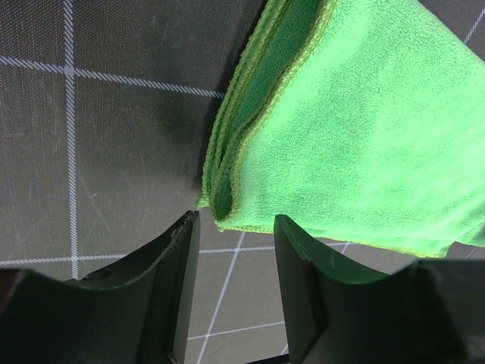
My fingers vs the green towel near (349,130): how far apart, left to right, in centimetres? 6.2 centimetres right
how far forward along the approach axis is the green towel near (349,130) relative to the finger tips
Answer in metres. 0.045 metres
